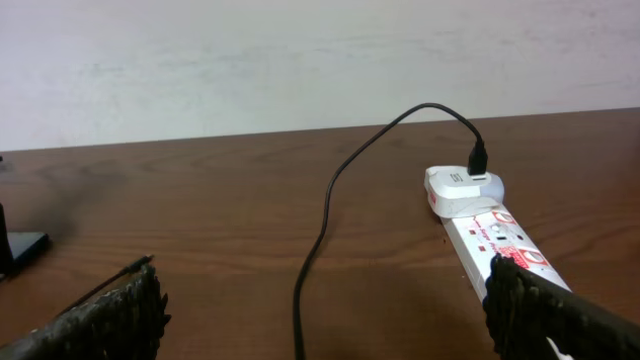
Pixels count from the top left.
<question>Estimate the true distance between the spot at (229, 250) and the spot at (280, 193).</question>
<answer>roughly 11.5 centimetres</answer>
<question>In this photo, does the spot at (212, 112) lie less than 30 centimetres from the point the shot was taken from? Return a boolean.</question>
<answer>False</answer>
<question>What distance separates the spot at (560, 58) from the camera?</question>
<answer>Close to 55.3 centimetres.</answer>
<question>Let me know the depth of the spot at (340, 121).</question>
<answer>The depth is 61.8 centimetres.</answer>
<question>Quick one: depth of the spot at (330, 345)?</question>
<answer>Depth: 25.6 centimetres.</answer>
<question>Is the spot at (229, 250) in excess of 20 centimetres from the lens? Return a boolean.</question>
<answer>True</answer>
